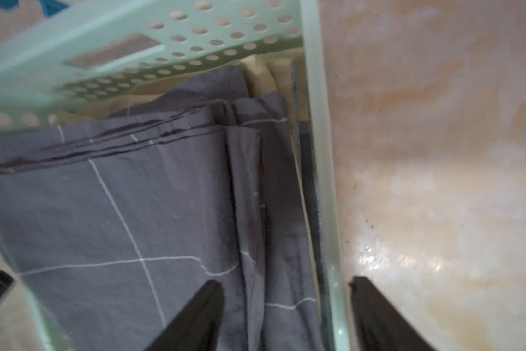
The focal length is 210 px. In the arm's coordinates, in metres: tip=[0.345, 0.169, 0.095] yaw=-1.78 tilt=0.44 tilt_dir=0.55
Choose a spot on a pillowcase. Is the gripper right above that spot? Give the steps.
Pillowcase: pixel (127, 218)
Where the gripper would land: (315, 227)
Offset right in the picture ≈ -0.102 m
Offset up in the picture ≈ 0.020 m
Picture right, in the arm's axes = (cos(yaw), sin(yaw)) = (cos(-1.78), sin(-1.78)) = (-0.208, -0.978)
Picture up, in the arm's axes = (-sin(yaw), cos(yaw)) = (0.978, -0.208)
Move = offset right × picture right + offset up × picture up = -0.102 × (-0.208, -0.978) + 0.020 × (0.978, -0.208) = (0.041, 0.096) m
Target = tip + move = (0.345, 0.169) + (0.041, 0.096) = (0.386, 0.265) m
Distance to move = √(0.041² + 0.096²) = 0.104 m
Lined up (within 0.02 m)? 0.104 ≥ 0.02, so no
